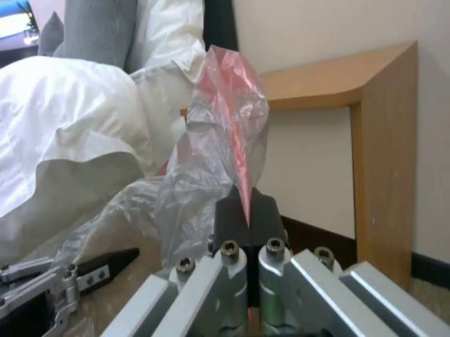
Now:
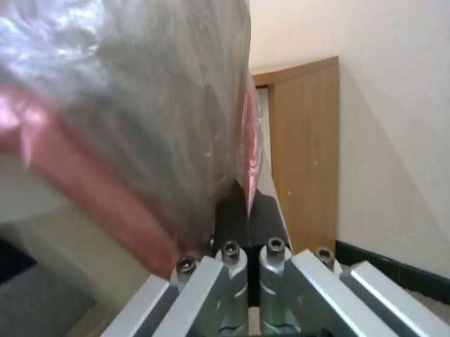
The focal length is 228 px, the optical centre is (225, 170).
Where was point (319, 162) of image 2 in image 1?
[399, 172]
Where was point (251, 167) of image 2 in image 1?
moved
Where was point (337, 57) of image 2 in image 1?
[416, 43]
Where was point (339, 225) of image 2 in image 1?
[415, 235]
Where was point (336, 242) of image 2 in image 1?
[412, 255]
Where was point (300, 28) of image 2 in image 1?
[363, 13]
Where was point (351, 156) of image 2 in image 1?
[434, 157]
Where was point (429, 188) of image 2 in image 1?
out of view
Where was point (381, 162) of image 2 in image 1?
out of view
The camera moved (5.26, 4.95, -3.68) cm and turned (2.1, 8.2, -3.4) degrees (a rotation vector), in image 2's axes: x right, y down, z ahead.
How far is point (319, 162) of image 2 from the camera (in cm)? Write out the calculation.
Same point in image 1: (399, 172)
Lens distortion: small
Without the rotation = (399, 172) rotated by (-2.1, -8.2, 3.4) degrees = (352, 188)
Disparity in x = 352 − 319 = 33 px
Pixels from centre = 352 − 225 = 127 px
Depth = (focal length × move right − pixels from centre × move ahead) ÷ disparity = (228 × 5.26 − 127 × (-3.68)) ÷ 33 = (1199.28 − (-467.36)) ÷ 33 = 1666.64 ÷ 33 = 50.5 cm
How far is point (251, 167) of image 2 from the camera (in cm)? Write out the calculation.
Same point in image 1: it moved, so can't triangulate
Depth ≈ 12.2 cm
